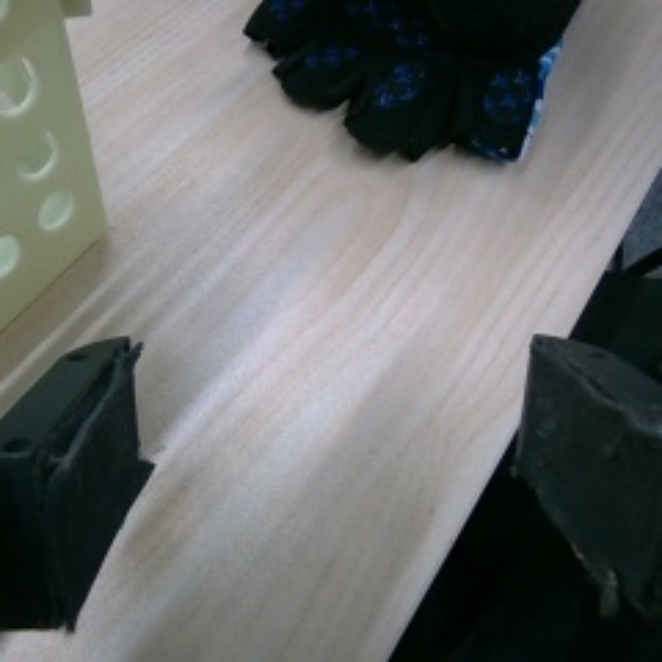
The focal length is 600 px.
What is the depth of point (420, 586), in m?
0.113
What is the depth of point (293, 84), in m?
0.172
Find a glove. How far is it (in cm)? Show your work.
Pixel: (437, 64)
Edge pixels: (279, 81), (544, 81)
Apparent size = 544 − 279 = 265 px
Real size ≈ 7.4 cm
Distance from the camera = focal length × real size / apparent size = 600 × 7.4 / 265 = 16.8 cm
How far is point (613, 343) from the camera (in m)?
0.259
